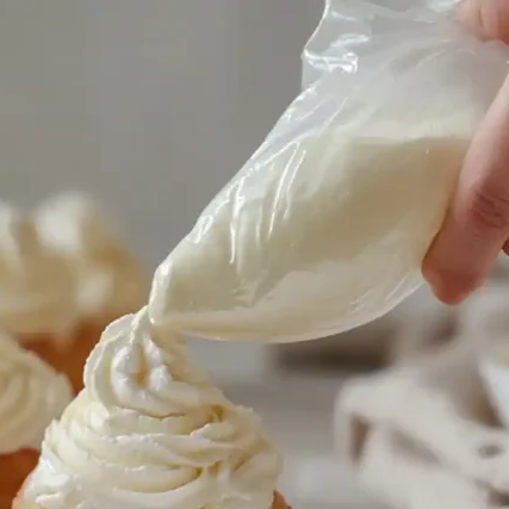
How far does the cream puff at (153, 491) lie from the point of view of this shot? Round it.
Answer: ~57 centimetres
